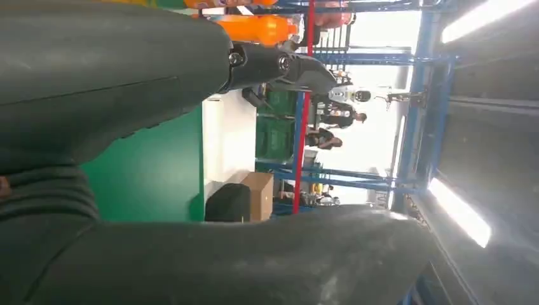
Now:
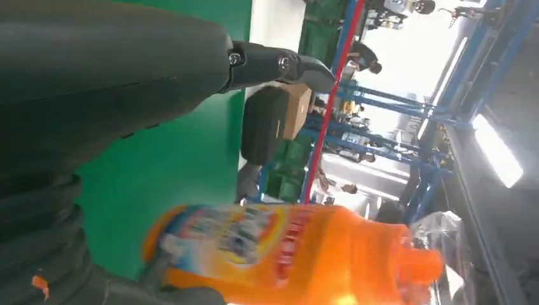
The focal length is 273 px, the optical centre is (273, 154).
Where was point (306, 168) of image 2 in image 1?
hidden
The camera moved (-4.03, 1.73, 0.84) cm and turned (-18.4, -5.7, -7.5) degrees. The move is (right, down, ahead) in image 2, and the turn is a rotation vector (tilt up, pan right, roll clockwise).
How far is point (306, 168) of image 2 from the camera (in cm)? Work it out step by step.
Match in image 1: hidden, so can't triangulate
Depth by eye ≈ 332.4 cm
